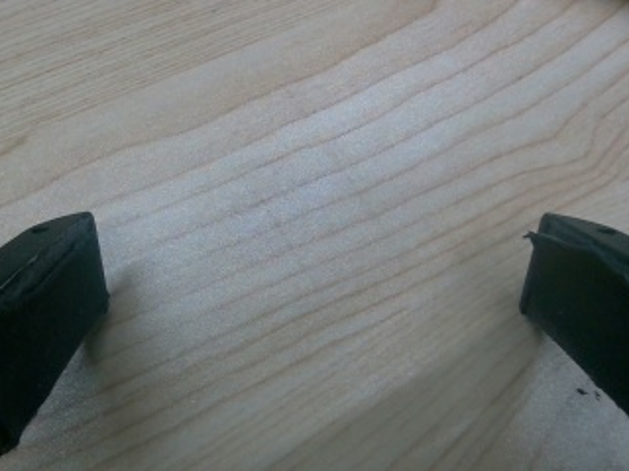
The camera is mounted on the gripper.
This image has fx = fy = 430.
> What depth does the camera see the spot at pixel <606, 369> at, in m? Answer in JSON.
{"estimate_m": 0.07}
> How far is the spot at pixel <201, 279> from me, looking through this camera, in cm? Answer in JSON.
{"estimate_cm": 10}
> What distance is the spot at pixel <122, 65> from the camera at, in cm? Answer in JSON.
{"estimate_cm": 12}
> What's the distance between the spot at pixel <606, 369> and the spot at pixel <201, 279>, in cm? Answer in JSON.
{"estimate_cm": 8}
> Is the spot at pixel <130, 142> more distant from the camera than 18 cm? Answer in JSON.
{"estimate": false}
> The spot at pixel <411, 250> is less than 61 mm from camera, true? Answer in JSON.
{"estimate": false}
